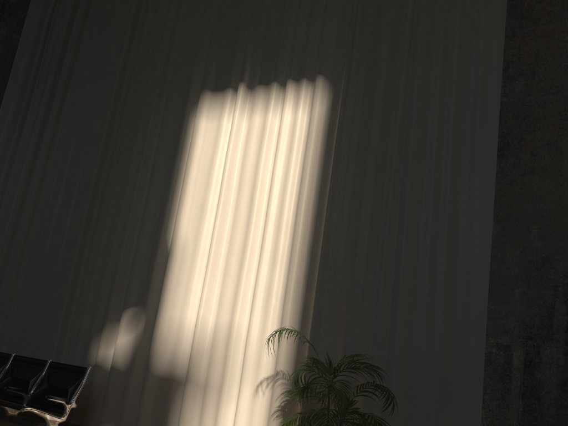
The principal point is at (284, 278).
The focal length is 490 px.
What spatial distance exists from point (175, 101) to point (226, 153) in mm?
1199

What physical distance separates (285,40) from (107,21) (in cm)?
328

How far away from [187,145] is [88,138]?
1.79m

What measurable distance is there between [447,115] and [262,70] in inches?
93.9

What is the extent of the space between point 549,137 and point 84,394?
583 centimetres

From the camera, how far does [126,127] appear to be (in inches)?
265

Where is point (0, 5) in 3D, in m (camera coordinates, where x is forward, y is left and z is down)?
(9.22, 5.36, -5.18)

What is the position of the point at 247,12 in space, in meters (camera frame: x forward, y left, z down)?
(6.33, 0.48, -3.46)

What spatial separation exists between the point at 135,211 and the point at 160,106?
4.99 feet

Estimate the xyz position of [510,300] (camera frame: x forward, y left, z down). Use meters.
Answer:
(4.39, -2.04, 0.20)

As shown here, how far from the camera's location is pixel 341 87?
5.47 m

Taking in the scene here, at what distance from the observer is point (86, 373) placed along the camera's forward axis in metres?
5.05

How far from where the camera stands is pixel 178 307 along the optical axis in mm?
5702

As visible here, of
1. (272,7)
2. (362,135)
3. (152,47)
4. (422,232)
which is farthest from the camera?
(152,47)

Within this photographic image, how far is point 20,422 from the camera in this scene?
4.88m

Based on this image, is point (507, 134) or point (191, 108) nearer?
point (507, 134)

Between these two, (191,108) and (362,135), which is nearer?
(362,135)

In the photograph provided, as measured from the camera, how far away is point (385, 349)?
457 centimetres

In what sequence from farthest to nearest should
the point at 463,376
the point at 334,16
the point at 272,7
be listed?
the point at 272,7 → the point at 334,16 → the point at 463,376

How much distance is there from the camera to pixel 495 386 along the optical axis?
428 cm

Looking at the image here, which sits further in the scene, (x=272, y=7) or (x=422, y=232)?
(x=272, y=7)

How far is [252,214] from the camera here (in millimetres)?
5535

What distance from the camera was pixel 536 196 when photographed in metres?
4.51
